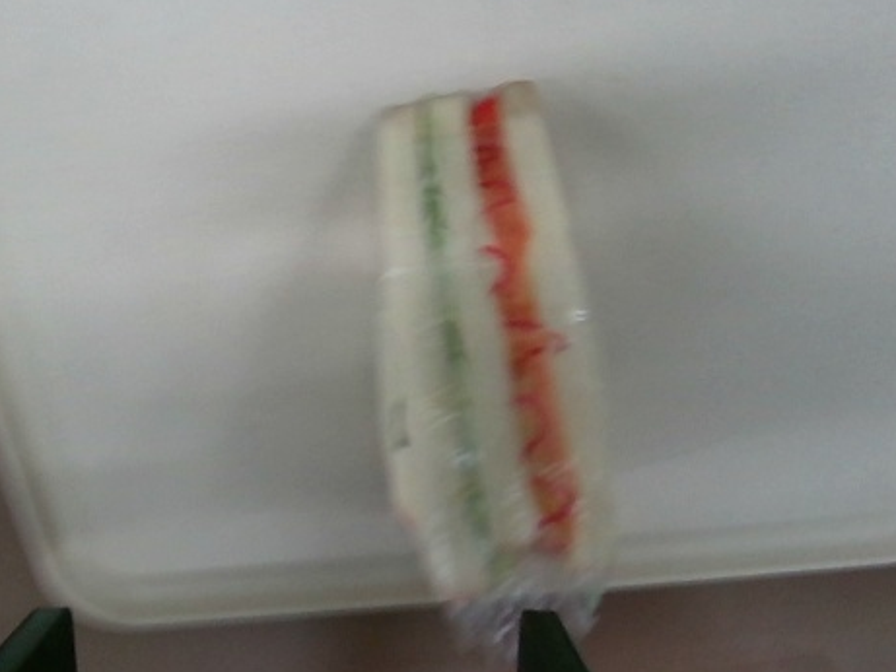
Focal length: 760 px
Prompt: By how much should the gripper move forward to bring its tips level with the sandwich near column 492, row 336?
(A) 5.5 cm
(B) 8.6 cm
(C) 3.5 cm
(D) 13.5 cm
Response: (C)

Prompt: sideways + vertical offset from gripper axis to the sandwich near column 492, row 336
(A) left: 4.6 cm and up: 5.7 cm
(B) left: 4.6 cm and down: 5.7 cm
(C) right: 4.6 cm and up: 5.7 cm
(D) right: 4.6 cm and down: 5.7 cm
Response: (C)

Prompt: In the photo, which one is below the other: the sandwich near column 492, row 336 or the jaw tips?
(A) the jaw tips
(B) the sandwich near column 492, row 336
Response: (A)

